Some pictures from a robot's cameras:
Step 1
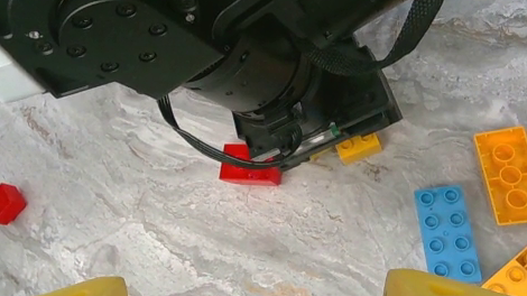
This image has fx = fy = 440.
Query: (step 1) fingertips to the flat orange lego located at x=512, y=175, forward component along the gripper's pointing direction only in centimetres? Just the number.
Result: 17.6
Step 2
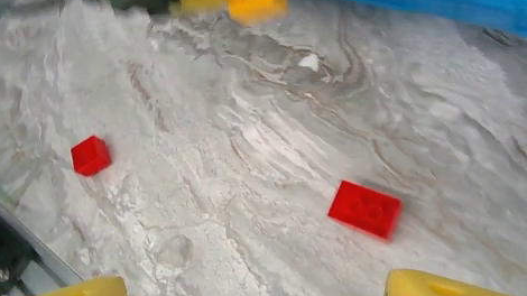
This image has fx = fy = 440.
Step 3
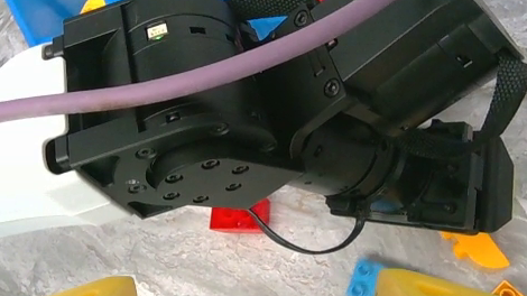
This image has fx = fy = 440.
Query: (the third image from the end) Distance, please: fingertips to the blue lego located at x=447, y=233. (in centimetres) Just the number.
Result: 24.2
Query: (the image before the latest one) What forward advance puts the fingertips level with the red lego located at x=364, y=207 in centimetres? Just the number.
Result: 20.3
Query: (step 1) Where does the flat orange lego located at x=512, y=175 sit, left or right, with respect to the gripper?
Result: right
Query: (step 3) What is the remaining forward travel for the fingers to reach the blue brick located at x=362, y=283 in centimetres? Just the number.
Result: 17.8
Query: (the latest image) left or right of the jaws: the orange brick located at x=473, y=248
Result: right
